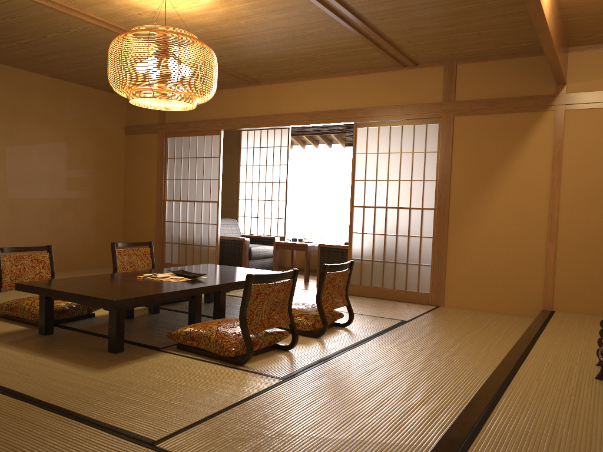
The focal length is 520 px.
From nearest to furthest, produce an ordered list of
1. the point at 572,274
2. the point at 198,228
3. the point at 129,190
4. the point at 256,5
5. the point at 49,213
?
the point at 256,5, the point at 572,274, the point at 49,213, the point at 129,190, the point at 198,228

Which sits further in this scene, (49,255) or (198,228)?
(198,228)

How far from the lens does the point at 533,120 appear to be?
4895 mm

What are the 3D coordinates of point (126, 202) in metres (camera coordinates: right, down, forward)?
(-2.59, -0.51, 7.72)

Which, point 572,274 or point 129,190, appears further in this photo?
point 129,190

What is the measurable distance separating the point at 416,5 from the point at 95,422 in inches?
138

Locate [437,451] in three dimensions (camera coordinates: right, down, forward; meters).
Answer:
(0.48, 0.76, 1.84)

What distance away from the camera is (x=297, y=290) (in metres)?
6.07

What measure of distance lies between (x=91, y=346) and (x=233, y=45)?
3153mm

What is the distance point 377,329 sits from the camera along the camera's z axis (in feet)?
13.7

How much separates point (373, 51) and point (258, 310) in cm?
312

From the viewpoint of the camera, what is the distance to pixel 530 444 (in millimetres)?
1930

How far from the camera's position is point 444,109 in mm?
5295

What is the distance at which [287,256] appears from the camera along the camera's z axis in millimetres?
8296

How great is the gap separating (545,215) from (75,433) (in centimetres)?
433

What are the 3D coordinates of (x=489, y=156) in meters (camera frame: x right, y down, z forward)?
(1.84, -0.78, 5.10)

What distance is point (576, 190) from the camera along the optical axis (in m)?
4.72

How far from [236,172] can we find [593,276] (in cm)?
573

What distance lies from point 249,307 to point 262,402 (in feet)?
2.31

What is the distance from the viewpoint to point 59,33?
16.1 ft

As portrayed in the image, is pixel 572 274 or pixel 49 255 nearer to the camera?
pixel 49 255

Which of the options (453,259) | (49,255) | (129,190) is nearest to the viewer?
(49,255)

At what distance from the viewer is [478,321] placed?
15.3ft
